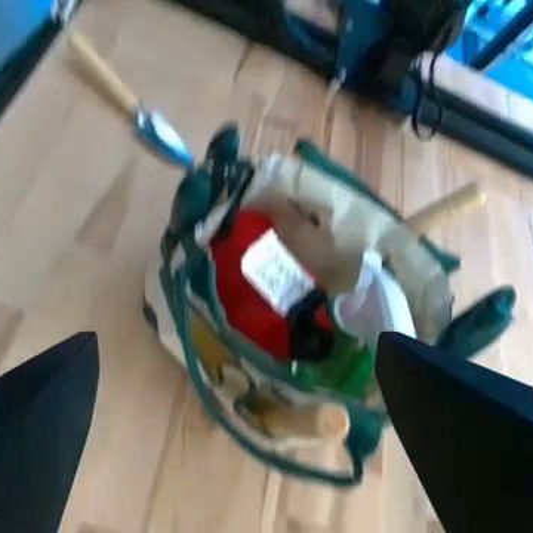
Q: If a tracker's offset is estimated x minus true x (rightward positive), and it put the estimate on the wooden handle @ (95, 64) when the truth was the white printed label @ (273, 271), is the offset negative or positive?
(A) negative
(B) positive
A: (A) negative
Q: If the wooden handle @ (95, 64) were nudged slightly to the left from the camera's view, would the wooden handle @ (95, 64) and the white printed label @ (273, 271) end up further apart or closer together?
(A) further apart
(B) closer together
A: (A) further apart
Q: If they were exactly equal in size, which would fill more of the frame: the white printed label @ (273, 271) or the wooden handle @ (95, 64)?
(A) the white printed label
(B) the wooden handle
A: (A) the white printed label
